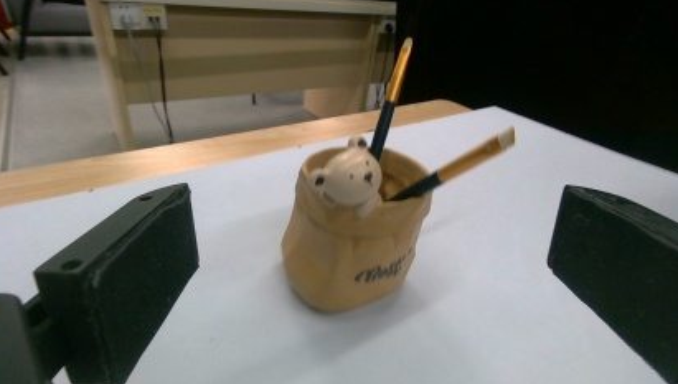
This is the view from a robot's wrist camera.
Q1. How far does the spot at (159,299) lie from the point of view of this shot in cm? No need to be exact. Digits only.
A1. 8

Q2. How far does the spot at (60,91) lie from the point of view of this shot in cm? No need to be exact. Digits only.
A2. 229

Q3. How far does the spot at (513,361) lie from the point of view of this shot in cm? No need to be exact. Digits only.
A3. 20

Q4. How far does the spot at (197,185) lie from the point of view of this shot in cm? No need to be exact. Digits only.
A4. 31

